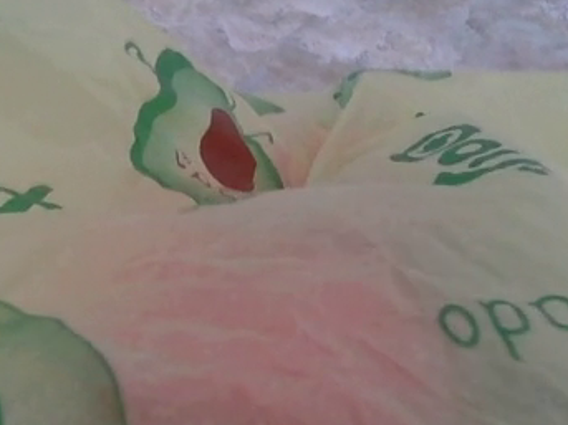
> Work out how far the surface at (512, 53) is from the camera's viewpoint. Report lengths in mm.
332
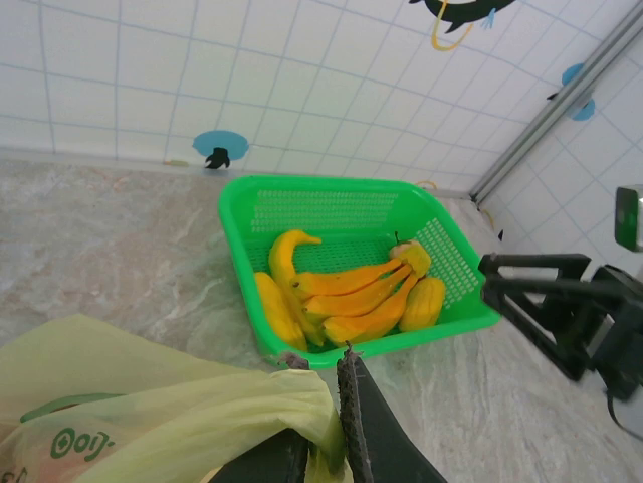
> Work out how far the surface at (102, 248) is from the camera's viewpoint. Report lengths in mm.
477
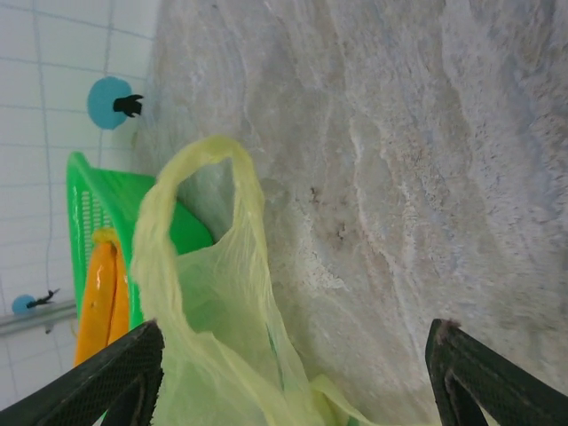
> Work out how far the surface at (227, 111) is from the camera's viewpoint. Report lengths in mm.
310
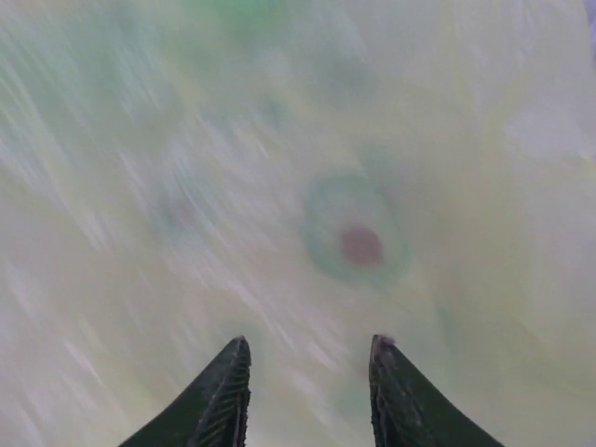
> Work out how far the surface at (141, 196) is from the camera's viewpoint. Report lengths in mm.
277
